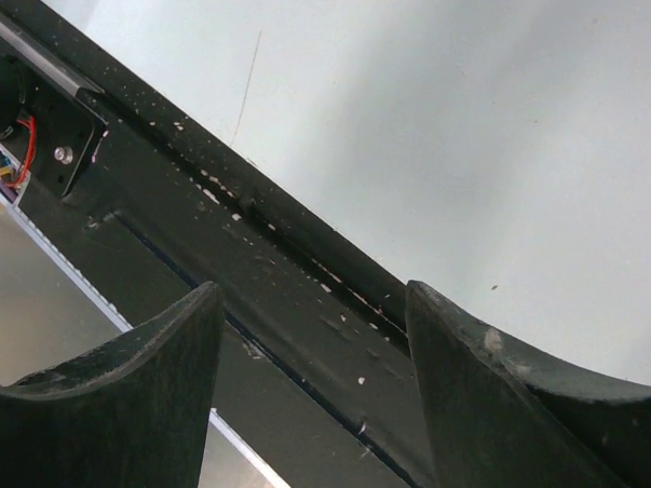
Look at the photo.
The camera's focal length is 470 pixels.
(1) If you measured straight from the point at (x=59, y=379) to the point at (x=123, y=369) with a ruler, what would you get, in cm?
Solution: 1.0 centimetres
(2) Give the 3D distance separating the point at (x=256, y=97) and the point at (x=395, y=127).
a: 9.5 centimetres b: 6.1 centimetres
Solution: a
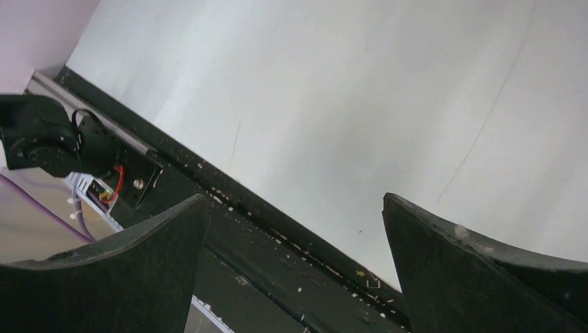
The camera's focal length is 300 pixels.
(3) If you measured straight from the point at (x=308, y=197) to the point at (x=482, y=54) with a ruler, what would you get?
a: 23.9 centimetres b: 13.7 centimetres
Solution: a
(4) Give the 3D distance separating the point at (x=5, y=190) and the point at (x=190, y=249).
a: 139.1 centimetres b: 32.4 centimetres c: 287.9 centimetres d: 67.2 centimetres
Solution: d
